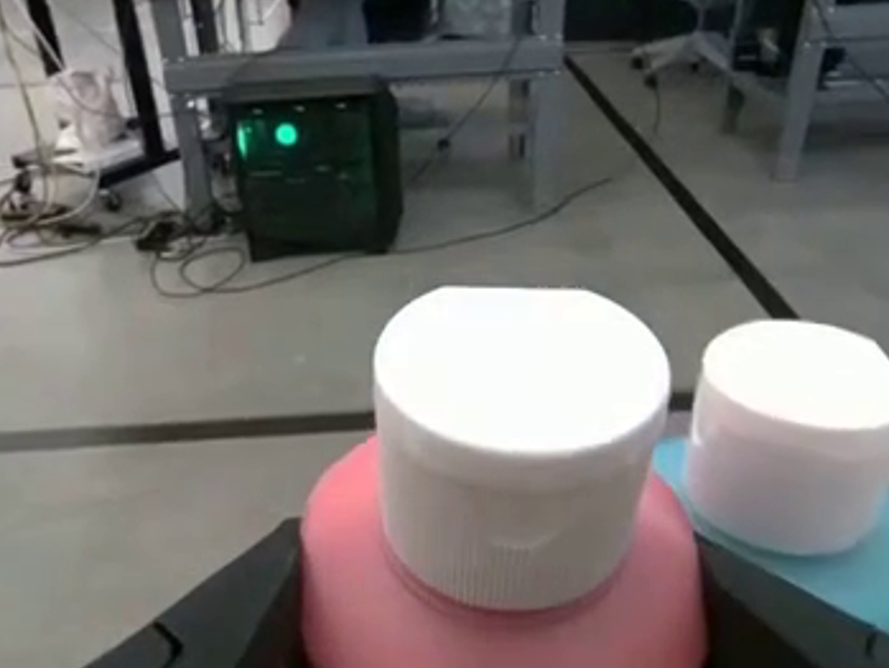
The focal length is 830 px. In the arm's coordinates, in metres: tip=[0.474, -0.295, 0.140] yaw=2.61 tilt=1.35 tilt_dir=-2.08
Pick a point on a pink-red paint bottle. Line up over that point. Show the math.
Pink-red paint bottle: at (497, 628)
Where the gripper would land: (487, 557)
Offset right in the picture ≈ -0.001 m
Offset up in the picture ≈ -0.024 m
Picture right, in the arm's axes = (cos(yaw), sin(yaw)) = (cos(2.61), sin(2.61)) = (-0.862, 0.507)
Picture up, in the arm's axes = (-sin(yaw), cos(yaw)) = (-0.507, -0.862)
Move = offset right · picture right + offset up · picture up = -0.001 · (-0.862, 0.507) + (-0.024) · (-0.507, -0.862) = (0.013, 0.020) m
New position = tip + move = (0.474, -0.295) + (0.013, 0.020) = (0.487, -0.275) m
Length of the move = √(0.013² + 0.020²) = 0.024 m
Lined up to begin with (within 0.02 m)? 0.024 ≥ 0.02, so no
